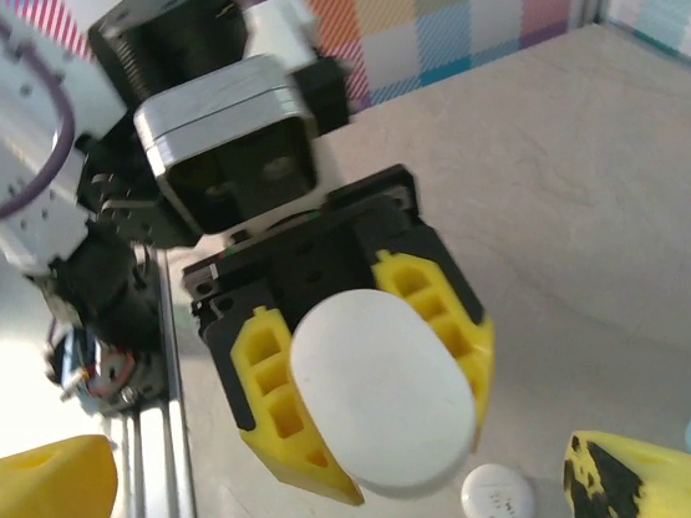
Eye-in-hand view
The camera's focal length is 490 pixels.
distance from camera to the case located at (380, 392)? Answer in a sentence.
The camera sees the case located at (380, 392) at a depth of 5.0 in.
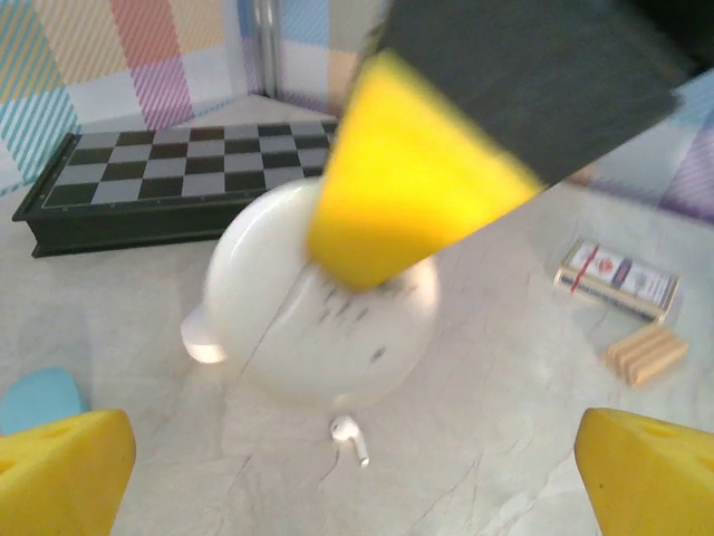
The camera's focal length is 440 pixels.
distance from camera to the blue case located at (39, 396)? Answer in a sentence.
The camera sees the blue case located at (39, 396) at a depth of 10.3 in.
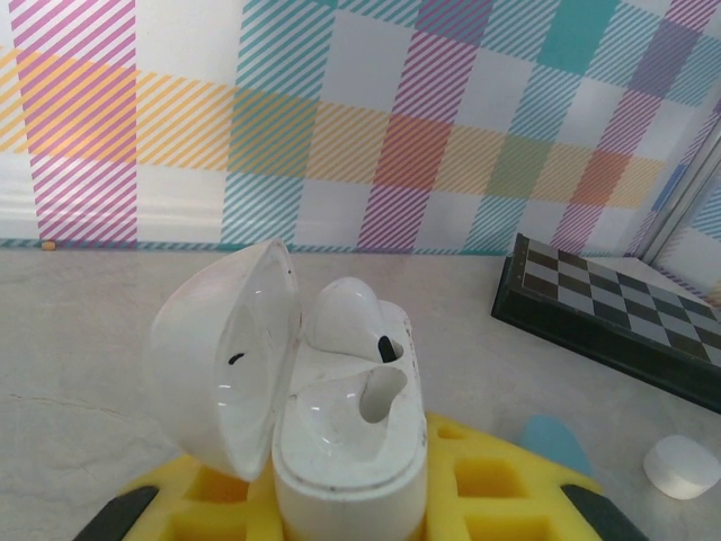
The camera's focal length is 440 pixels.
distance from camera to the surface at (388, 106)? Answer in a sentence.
The camera sees the surface at (388, 106) at a depth of 19.6 in.
